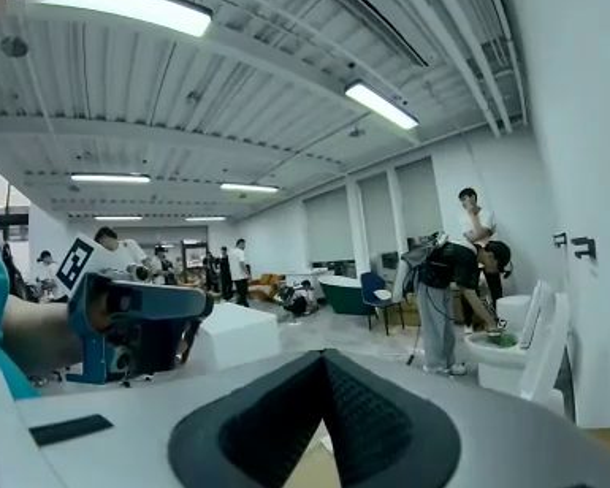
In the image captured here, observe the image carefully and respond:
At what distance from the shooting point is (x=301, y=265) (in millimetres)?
5041

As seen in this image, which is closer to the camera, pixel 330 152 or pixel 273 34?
pixel 273 34

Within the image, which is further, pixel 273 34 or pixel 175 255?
pixel 175 255

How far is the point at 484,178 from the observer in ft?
9.23

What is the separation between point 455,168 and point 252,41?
3211mm

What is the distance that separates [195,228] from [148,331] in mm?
5054

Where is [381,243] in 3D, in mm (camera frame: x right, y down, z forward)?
(1423, -10, 4335)

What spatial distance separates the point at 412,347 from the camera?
2.44 metres

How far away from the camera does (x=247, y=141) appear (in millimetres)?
3170

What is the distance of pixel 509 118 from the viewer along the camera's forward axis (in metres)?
2.26

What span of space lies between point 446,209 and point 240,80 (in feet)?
10.78

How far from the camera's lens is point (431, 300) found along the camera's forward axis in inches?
68.52

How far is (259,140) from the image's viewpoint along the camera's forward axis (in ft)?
10.46

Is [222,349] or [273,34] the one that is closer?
[273,34]

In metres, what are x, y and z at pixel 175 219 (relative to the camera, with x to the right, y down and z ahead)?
(-2.727, -0.494, 4.735)

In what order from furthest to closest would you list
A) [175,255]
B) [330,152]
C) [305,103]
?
[175,255] > [330,152] > [305,103]

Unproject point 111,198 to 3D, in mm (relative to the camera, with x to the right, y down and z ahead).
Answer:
(-3854, -850, 4079)

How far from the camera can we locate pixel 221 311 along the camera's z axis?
2765 mm

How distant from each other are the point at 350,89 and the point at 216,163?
100.98 inches

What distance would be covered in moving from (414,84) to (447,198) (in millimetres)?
1861

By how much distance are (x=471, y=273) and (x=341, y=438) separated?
6.312 ft

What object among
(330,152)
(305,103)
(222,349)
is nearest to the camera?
(222,349)

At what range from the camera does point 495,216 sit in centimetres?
273.1
